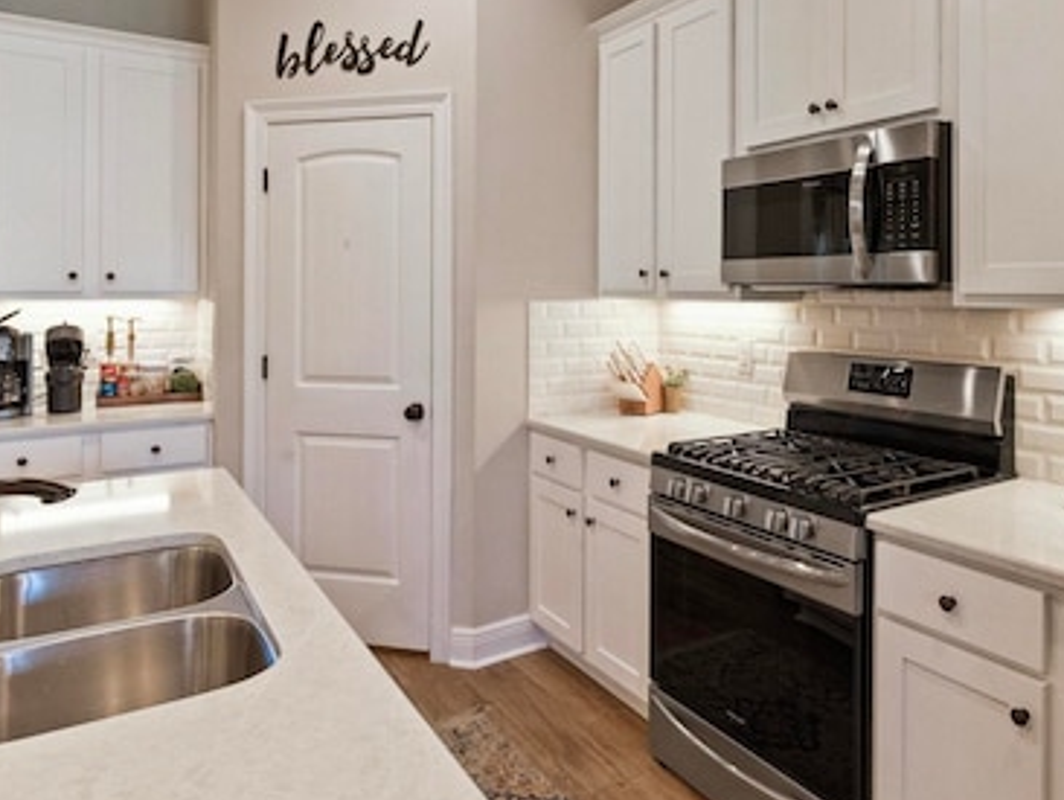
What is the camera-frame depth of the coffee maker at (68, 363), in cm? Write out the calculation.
Edges: (64, 323), (66, 414)
Real span across the view ≈ 37.2 cm
Span in the image = sqrt((66 - 64)^2 + (414 - 323)^2) = 91 px
Focal length ≈ 870 px
Distance from the camera = focal length * real span / span in the image = 870 * 37.2 / 91 = 355.6 cm
